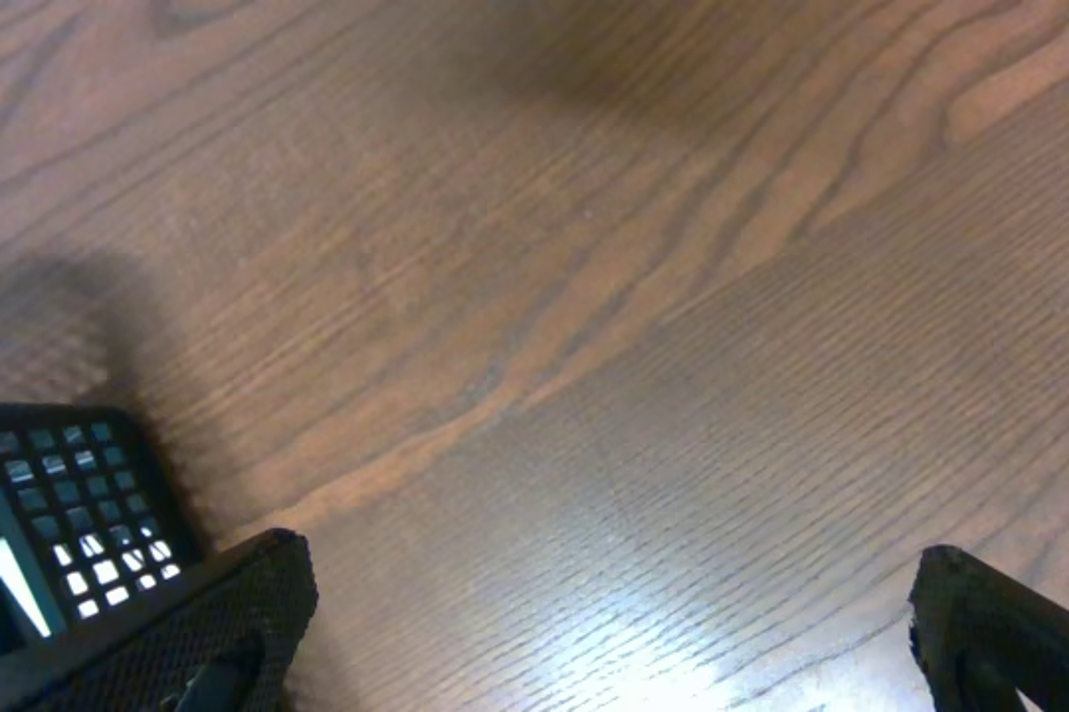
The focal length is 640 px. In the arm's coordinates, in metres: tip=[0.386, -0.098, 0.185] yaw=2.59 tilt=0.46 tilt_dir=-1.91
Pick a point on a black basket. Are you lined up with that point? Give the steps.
Black basket: at (80, 507)
Where the gripper would land: (654, 441)
Gap right in the image ≈ -0.232 m
Gap up in the image ≈ -0.026 m
Image right, in the arm's axes = (cos(yaw), sin(yaw)) = (cos(2.59), sin(2.59)) = (-0.852, 0.524)
Image up, in the arm's axes = (-sin(yaw), cos(yaw)) = (-0.524, -0.852)
Move = gap right × image right + gap up × image up = -0.232 × (-0.852, 0.524) + (-0.026) × (-0.524, -0.852) = (0.211, -0.099) m
Goal = tip + move = (0.386, -0.098) + (0.211, -0.099) = (0.597, -0.197) m
Length of the move = √(0.211² + (-0.099)²) = 0.233 m
Lined up (within 0.02 m)? 0.233 ≥ 0.02, so no
